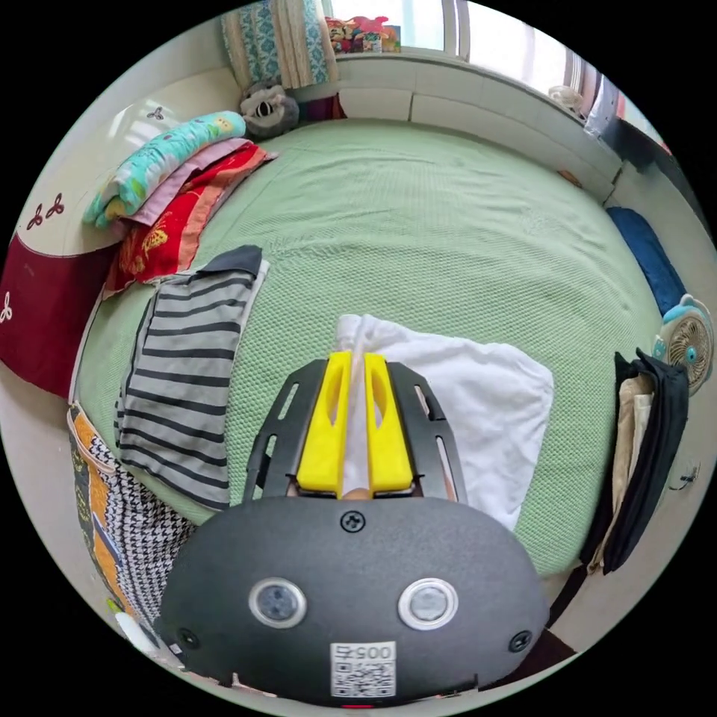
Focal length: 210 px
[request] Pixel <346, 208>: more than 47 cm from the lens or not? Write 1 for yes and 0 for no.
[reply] 0
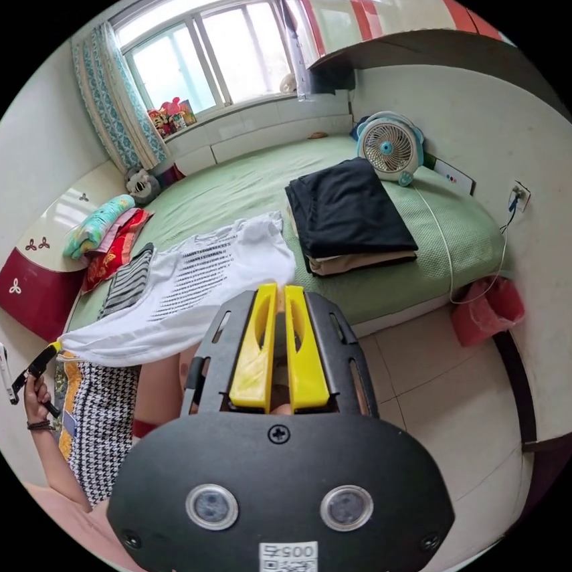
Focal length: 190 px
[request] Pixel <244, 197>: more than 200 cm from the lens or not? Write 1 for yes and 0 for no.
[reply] 0
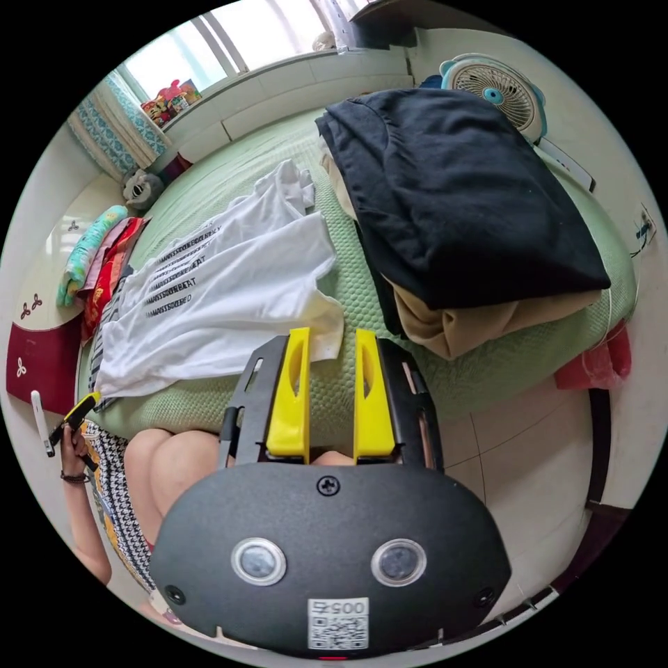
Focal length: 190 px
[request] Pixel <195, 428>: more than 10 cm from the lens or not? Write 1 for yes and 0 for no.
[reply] 1
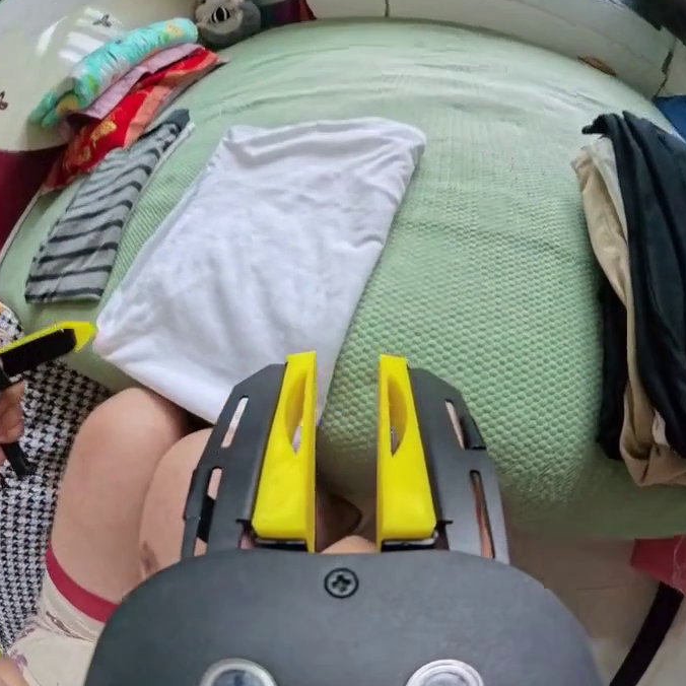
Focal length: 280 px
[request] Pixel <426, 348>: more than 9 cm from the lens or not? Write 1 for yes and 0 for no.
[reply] 1
